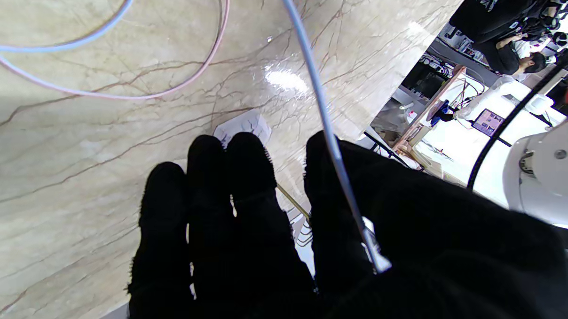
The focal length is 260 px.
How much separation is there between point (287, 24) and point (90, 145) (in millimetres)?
199

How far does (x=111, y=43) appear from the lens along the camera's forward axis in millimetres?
151

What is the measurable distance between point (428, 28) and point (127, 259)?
27.43 inches

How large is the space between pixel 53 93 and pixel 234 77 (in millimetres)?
138

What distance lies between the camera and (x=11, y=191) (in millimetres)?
166

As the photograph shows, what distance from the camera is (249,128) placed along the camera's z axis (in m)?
0.295

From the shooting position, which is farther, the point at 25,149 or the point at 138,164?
the point at 138,164

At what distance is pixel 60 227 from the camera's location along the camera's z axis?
21.4 cm

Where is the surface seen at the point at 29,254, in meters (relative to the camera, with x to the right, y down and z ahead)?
(-0.216, 0.081, 0.209)

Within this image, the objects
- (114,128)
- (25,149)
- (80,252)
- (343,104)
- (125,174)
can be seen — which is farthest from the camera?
(343,104)

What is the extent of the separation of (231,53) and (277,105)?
119 millimetres

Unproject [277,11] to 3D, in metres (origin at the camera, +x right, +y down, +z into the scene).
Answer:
(-0.006, -0.131, 0.228)

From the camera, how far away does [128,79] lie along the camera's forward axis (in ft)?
0.567

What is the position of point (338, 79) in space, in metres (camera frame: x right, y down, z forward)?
(0.087, -0.128, 0.412)

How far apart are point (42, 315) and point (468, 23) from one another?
12.788 ft

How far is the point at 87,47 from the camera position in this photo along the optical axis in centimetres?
14.4

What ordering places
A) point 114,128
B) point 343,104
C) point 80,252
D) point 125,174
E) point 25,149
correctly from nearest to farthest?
point 25,149
point 114,128
point 125,174
point 80,252
point 343,104

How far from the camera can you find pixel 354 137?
2.434 feet

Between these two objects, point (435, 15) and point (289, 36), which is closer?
point (289, 36)

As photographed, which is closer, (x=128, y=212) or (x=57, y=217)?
(x=57, y=217)

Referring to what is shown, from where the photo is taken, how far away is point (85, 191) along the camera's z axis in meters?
0.208

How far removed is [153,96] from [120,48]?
0.044 meters

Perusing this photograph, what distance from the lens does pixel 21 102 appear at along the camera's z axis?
0.138 meters
